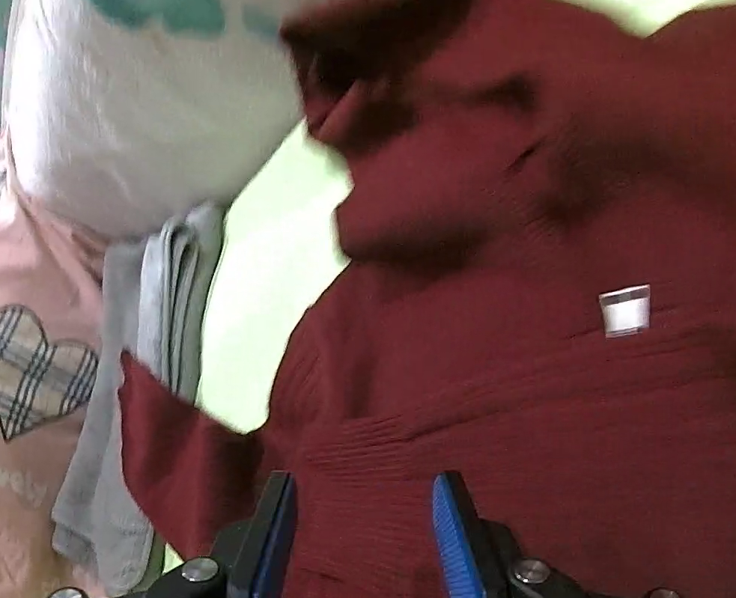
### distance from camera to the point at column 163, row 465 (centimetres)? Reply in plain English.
The distance from the camera to the point at column 163, row 465 is 41.6 centimeters.

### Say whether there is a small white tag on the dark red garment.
Yes, a small white tag is visible on the dark red garment.

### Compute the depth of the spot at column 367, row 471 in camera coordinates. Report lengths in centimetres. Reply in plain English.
The depth at the spot at column 367, row 471 is 20.7 centimeters.

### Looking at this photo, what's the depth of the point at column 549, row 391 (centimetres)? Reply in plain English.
Along the camera's viewing axis, the point at column 549, row 391 is 15.9 centimeters out.

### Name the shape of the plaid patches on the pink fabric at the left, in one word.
Hearts

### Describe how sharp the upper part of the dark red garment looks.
It looks somewhat blurry, with soft edges.

